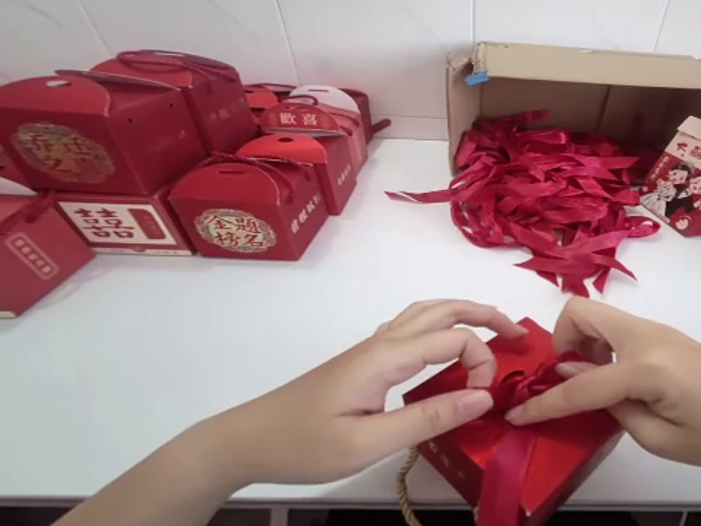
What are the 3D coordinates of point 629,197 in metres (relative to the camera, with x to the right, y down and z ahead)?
(0.306, -0.092, 0.452)

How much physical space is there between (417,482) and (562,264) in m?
0.255

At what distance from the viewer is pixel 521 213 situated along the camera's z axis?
476 millimetres

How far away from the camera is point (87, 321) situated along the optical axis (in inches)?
19.89

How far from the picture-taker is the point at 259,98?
64.6cm

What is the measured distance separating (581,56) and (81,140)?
505mm

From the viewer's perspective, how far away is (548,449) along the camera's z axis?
0.697 ft

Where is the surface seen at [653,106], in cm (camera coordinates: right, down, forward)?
(43.0, -30.4, 54.9)

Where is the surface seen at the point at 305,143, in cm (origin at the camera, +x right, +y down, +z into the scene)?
(-4.5, -16.1, 49.4)

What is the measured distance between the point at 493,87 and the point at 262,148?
1.097 ft

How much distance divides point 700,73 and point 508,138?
0.265 metres

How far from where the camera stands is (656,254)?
417mm

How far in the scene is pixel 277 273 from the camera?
0.489 m

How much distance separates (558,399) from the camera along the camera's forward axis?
0.201 m

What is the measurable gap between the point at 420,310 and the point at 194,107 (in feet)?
1.180

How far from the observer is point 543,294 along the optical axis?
399 mm

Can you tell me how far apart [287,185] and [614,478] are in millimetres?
379

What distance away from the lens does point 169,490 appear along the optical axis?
0.235 m
